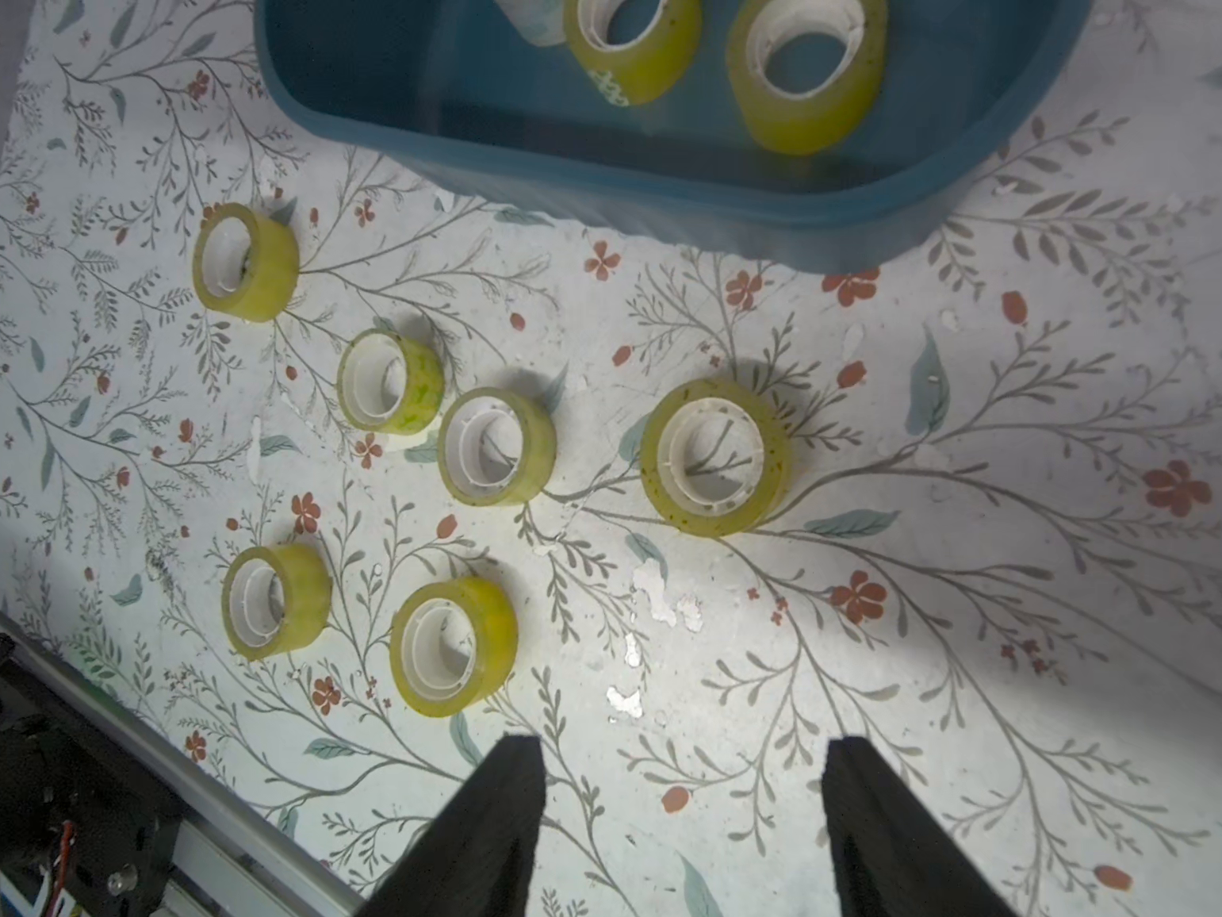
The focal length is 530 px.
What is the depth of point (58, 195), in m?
0.336
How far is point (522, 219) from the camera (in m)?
0.221
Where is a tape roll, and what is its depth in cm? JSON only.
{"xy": [246, 246], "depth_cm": 26.8}
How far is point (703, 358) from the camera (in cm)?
19.2
